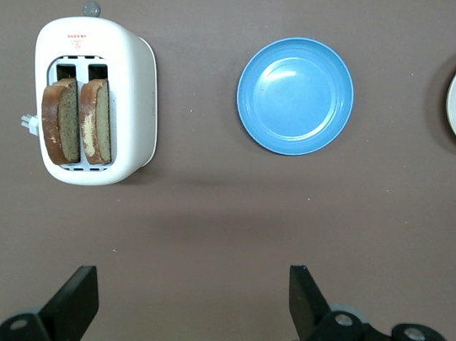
The distance from the camera to the bread slice at pixel (59, 98) is 374 millimeters.
The blue plate at pixel (295, 84) is roughly 195 millimeters across.
The distance from the camera to the blue plate at pixel (295, 84) is 562 millimeters.
The distance separating the blue plate at pixel (295, 84) and the bread slice at pixel (59, 98) is roughly 372 millimeters.
